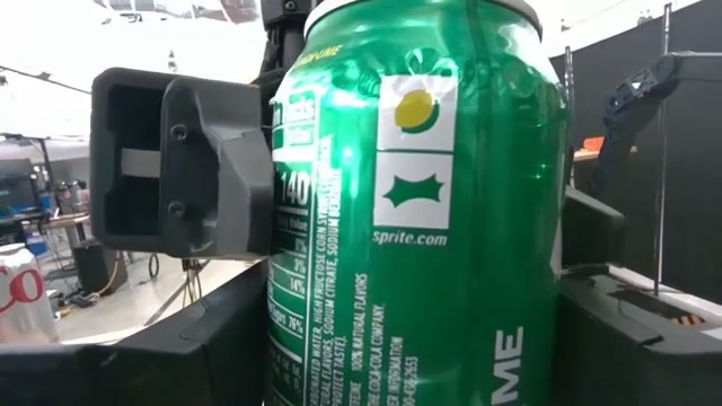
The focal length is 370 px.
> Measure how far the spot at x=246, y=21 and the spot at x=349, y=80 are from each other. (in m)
4.38 metres
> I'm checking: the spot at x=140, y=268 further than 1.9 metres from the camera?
yes
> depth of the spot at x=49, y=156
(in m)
4.01 metres
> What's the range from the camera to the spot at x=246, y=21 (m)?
3.81 metres
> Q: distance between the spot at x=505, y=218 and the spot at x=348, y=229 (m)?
0.03 metres
